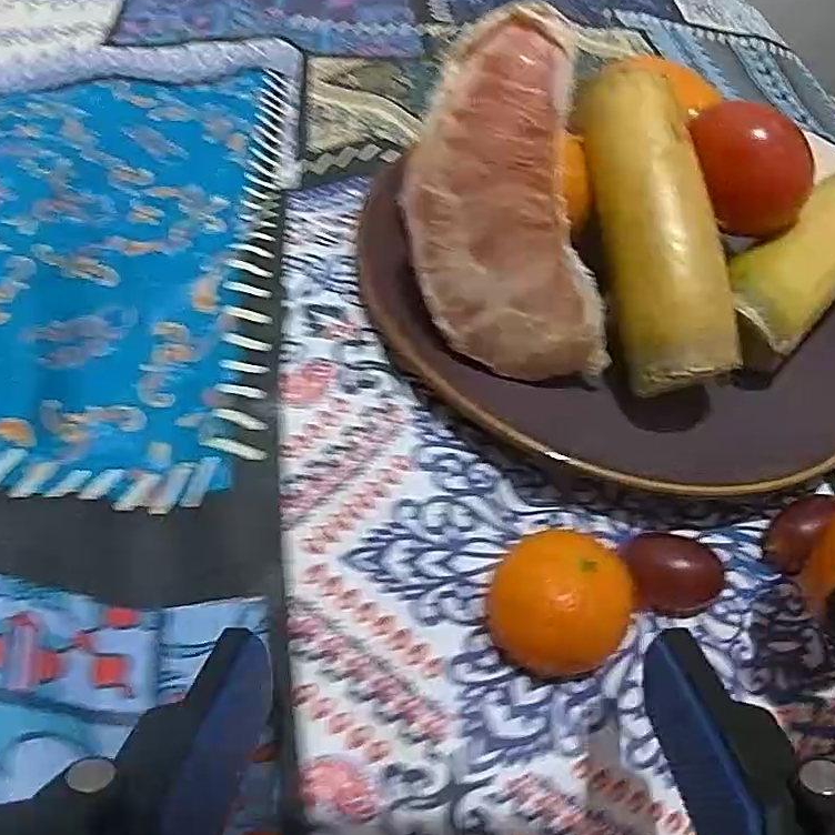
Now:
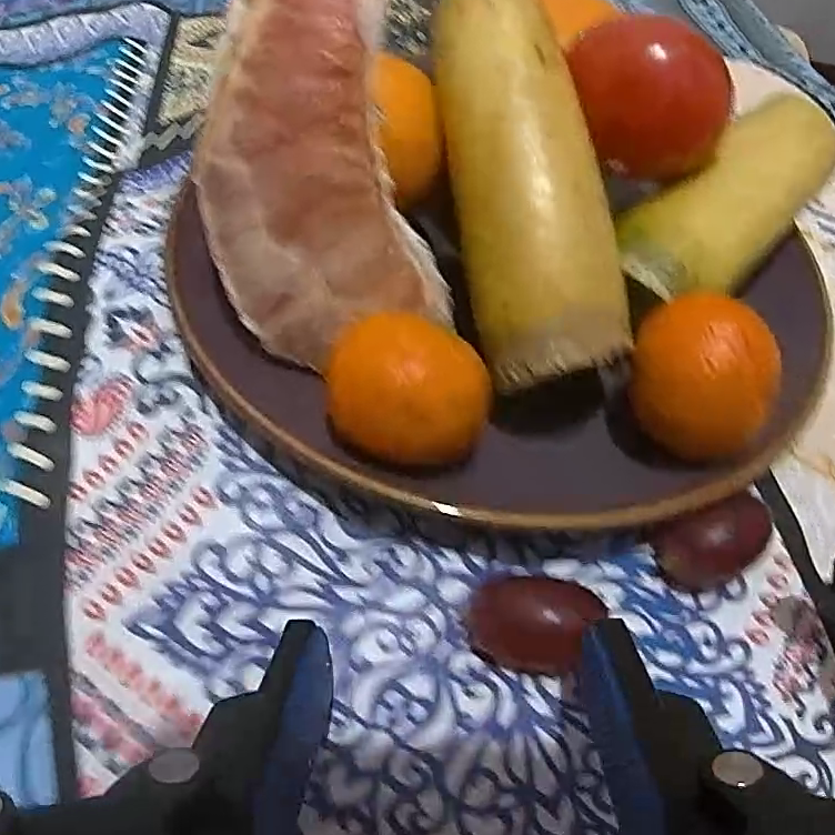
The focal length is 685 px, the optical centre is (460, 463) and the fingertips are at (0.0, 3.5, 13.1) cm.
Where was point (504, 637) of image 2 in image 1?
[646, 582]
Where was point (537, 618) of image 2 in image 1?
[670, 566]
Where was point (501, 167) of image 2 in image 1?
[646, 216]
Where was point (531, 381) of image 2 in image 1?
[670, 383]
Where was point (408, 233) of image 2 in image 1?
[576, 263]
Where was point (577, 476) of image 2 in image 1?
[701, 457]
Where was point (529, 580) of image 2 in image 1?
[664, 537]
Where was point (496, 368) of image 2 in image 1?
[639, 371]
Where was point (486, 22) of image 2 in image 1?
[633, 101]
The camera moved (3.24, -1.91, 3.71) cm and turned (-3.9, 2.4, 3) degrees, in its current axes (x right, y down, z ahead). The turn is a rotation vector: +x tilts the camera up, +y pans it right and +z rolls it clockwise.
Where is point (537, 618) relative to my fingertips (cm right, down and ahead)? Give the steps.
In image 1: (670, 566)
Lens distortion: small
Corrected for the turn = (670, 566) rotated by (3.9, -2.4, -3) degrees = (641, 508)
Shift in y = 508 - 618 = -110 px
Pixels from centre = 508 - 463 = 45 px
Depth = (focal length · move down - pixels from centre · move ahead) / shift = (685 · (-1.91) - 45 · 3.71) / (-110) = (-1308.35 - 166.95) / (-110) = -1475.3 / (-110) = 13.4 cm
Right of the camera = (x - centre x) · depth / focal length = (537 - 460) · 13.4 / 685 = 1.5 cm
Down from the camera = (y - centre y) · depth / focal length = (618 - 463) · 13.4 / 685 = 3.0 cm
From the fingertips = (right, down, depth) - fingertips = (1.5, 3.0, 13.4) - (0.0, 3.5, 13.1) = (1.5, -0.5, 0.3) cm
Would the fingertips close on that exact spot? maybe
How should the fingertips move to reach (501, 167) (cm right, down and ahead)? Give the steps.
In image 1: (646, 216)
Lens distortion: too large to triangulate
Depth by eye ≈ 13.9 cm
Right of the camera ≈ 0.9 cm
Down from the camera ≈ -6.4 cm
From the fingertips = (right, down, depth) - fingertips = (0.9, -6.4, 13.9) - (0.0, 3.5, 13.1) = (0.9, -9.9, 0.8) cm
Would the fingertips close on that exact spot? no
